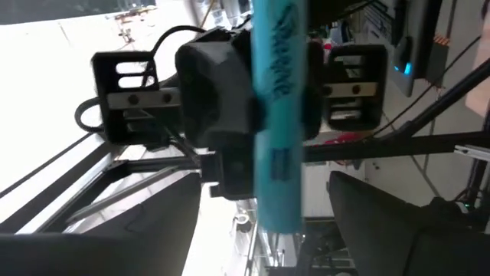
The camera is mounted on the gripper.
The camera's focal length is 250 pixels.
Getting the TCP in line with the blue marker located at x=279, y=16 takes 0.00 m right and 0.06 m up.
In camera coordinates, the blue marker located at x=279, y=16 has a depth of 0.07 m.
